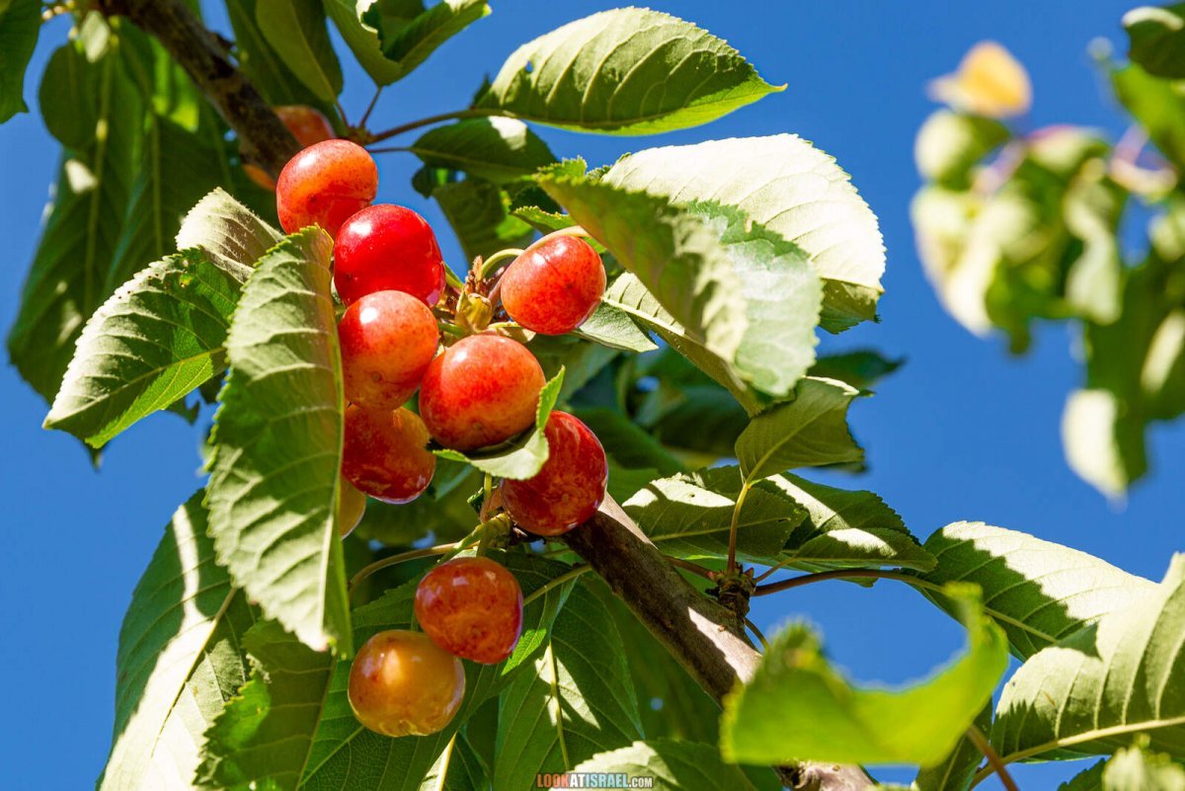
the cherry at <480, 392> width, estimated: 23 millimetres
est. length of the cluster of cherries at <450, 411>: 109 millimetres
viewer distance to the green leaf at <284, 445>: 264 millimetres
